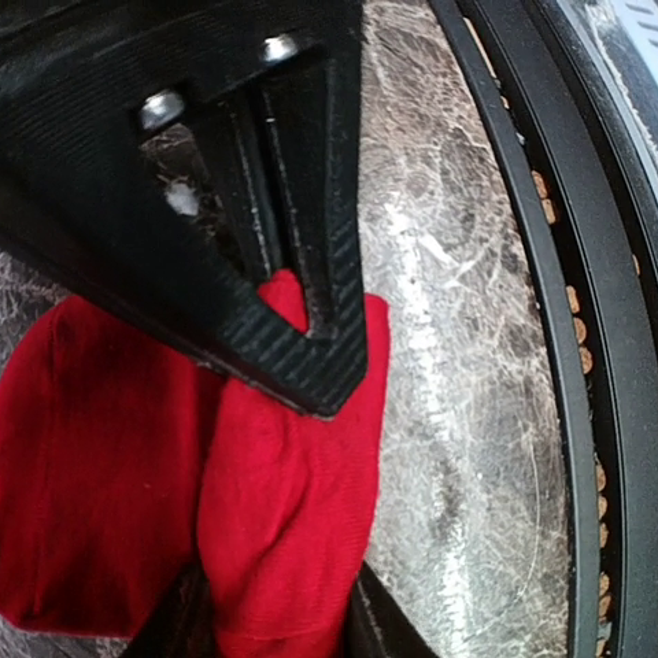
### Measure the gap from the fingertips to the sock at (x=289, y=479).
3 centimetres away.

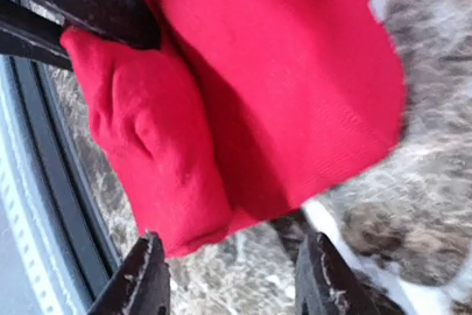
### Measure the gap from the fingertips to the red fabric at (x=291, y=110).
4 centimetres away.

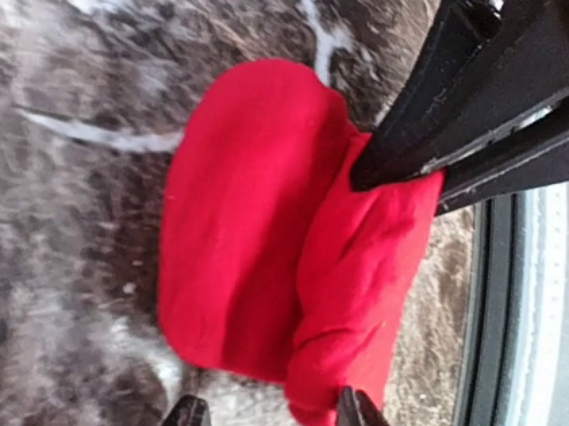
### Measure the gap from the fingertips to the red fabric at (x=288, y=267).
4 centimetres away.

